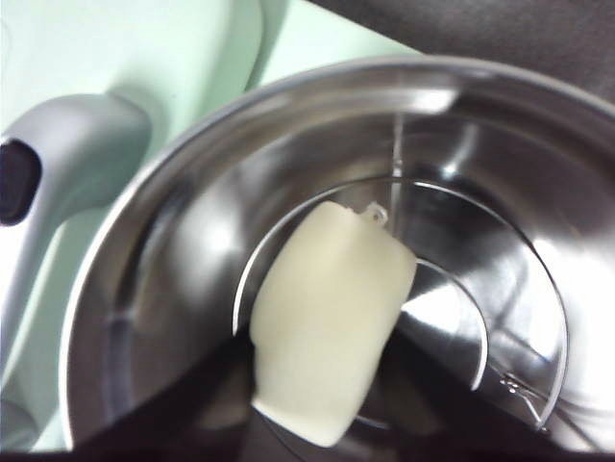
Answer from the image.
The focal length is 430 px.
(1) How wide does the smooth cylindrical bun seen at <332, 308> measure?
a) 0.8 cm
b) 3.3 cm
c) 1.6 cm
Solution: b)
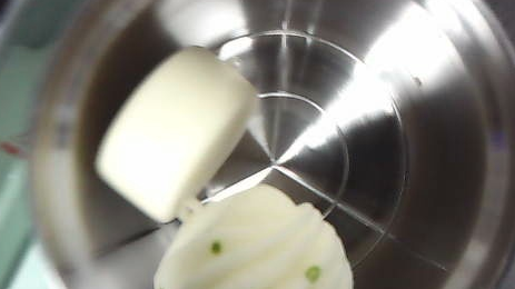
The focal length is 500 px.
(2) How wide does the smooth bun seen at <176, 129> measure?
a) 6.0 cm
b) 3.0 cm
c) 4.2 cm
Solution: c)
